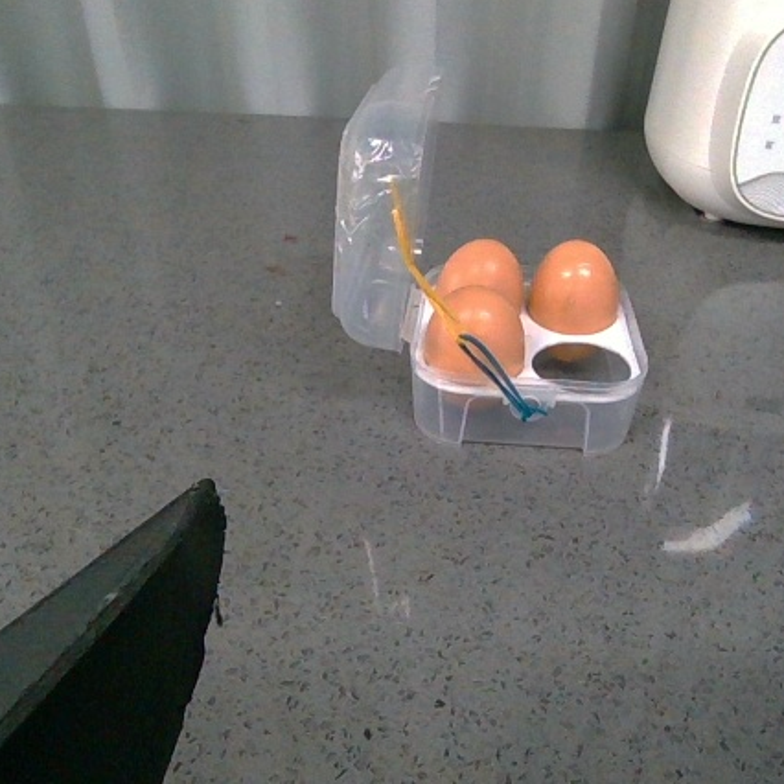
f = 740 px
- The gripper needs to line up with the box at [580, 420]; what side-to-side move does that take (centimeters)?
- It comes to 4.1 centimeters to the right.
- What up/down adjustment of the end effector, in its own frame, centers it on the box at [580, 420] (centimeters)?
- You'd move 10.4 centimeters down.
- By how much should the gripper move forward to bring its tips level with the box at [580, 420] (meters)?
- Close to 0.168 meters.
